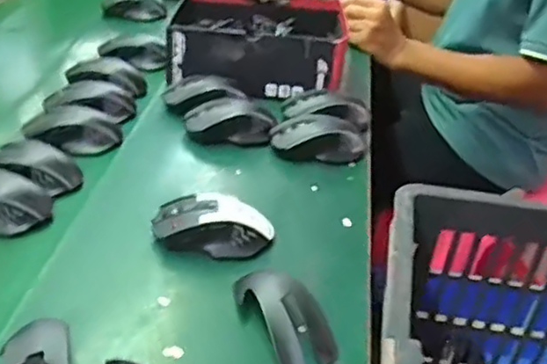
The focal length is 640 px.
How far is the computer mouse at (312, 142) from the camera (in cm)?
77.8
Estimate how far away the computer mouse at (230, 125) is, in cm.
80.8
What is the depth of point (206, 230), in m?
0.612
